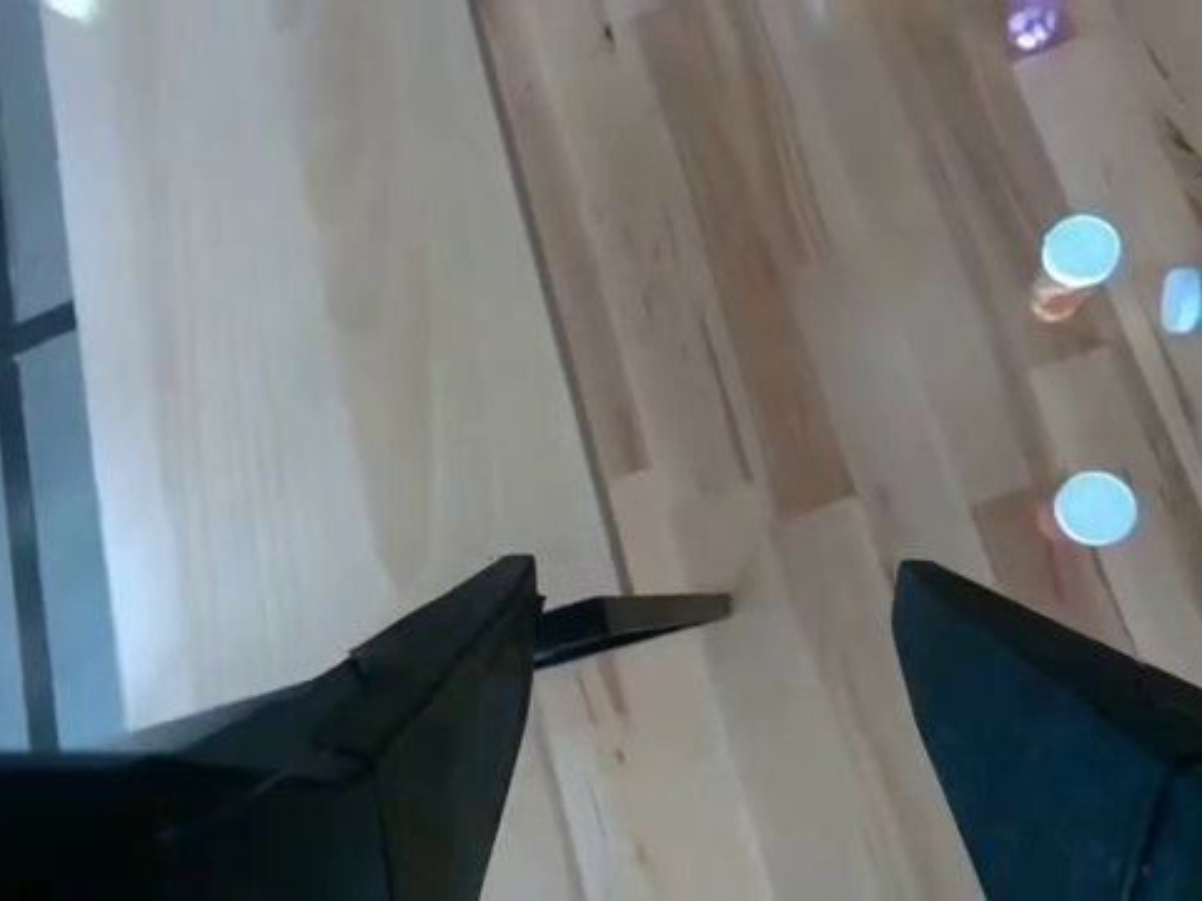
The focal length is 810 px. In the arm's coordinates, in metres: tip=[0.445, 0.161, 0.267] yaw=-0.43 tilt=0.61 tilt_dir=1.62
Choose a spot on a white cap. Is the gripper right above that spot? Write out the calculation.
White cap: at (1085, 239)
Going straight down, the gripper lands at: (874, 604)
Error right in the picture: about 0.090 m
Error up in the picture: about 0.135 m
Picture right, in the arm's axes = (cos(yaw), sin(yaw)) = (cos(-0.43), sin(-0.43)) = (0.909, -0.417)
Picture up, in the arm's axes = (-sin(yaw), cos(yaw)) = (0.417, 0.909)
Move = error right * picture right + error up * picture up = 0.090 * (0.909, -0.417) + 0.135 * (0.417, 0.909) = (0.138, 0.085) m
New position = tip + move = (0.445, 0.161) + (0.138, 0.085) = (0.583, 0.246) m
Length of the move = sqrt(0.138^2 + 0.085^2) = 0.162 m
Lined up (within 0.02 m)? 0.162 >= 0.02, so no
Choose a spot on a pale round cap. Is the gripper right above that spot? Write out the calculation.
Pale round cap: at (1185, 284)
Going straight down, the gripper lands at: (874, 604)
Error right in the picture: about 0.133 m
Error up in the picture: about 0.128 m
Picture right, in the arm's axes = (cos(yaw), sin(yaw)) = (cos(-0.43), sin(-0.43)) = (0.909, -0.417)
Picture up, in the arm's axes = (-sin(yaw), cos(yaw)) = (0.417, 0.909)
Move = error right * picture right + error up * picture up = 0.133 * (0.909, -0.417) + 0.128 * (0.417, 0.909) = (0.174, 0.061) m
New position = tip + move = (0.445, 0.161) + (0.174, 0.061) = (0.619, 0.222) m
Length of the move = sqrt(0.174^2 + 0.061^2) = 0.184 m
Lined up (within 0.02 m)? 0.184 >= 0.02, so no
